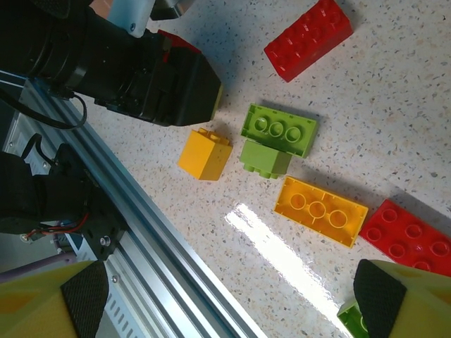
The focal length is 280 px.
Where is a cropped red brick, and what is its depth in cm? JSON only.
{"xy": [409, 236], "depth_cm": 17.2}
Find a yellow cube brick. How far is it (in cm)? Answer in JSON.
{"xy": [204, 153], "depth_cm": 25.2}
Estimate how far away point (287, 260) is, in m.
0.238
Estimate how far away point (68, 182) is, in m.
0.361
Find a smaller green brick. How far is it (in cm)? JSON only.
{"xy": [264, 158], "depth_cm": 22.0}
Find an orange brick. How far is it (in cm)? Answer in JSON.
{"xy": [320, 211], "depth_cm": 20.6}
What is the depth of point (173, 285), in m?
0.309
